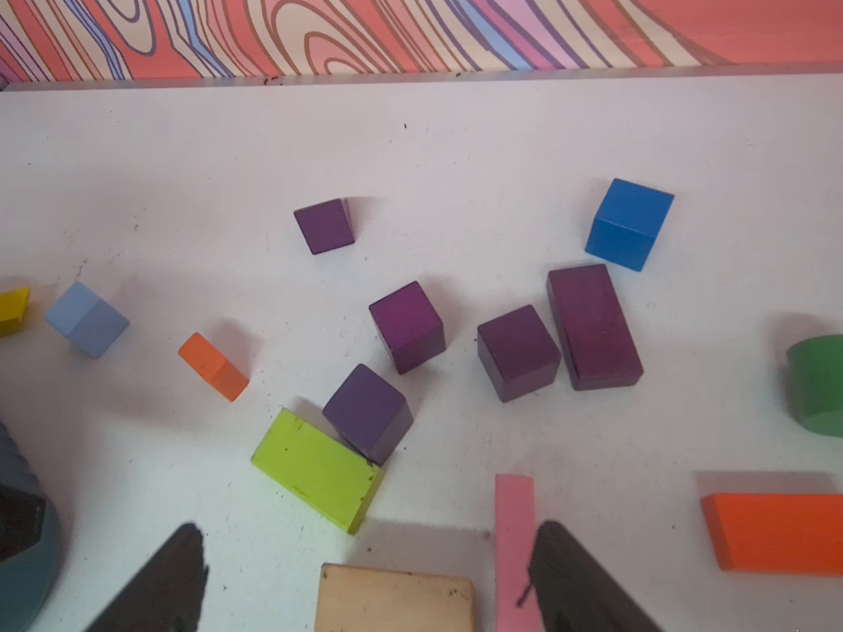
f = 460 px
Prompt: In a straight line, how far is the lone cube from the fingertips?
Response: Approx. 8.6 inches

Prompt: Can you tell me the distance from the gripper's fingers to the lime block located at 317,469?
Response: Approx. 5.3 inches

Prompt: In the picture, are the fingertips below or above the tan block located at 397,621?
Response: Above

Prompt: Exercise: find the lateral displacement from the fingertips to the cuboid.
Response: 4.4 inches to the right

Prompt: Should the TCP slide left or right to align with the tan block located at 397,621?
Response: Right

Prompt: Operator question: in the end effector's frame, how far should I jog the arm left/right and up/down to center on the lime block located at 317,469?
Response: 1.0 inches to the left, 3.4 inches down

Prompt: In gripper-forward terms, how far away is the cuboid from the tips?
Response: Approx. 5.3 inches

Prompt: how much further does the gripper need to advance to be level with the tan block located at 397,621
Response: Approx. 1.6 inches

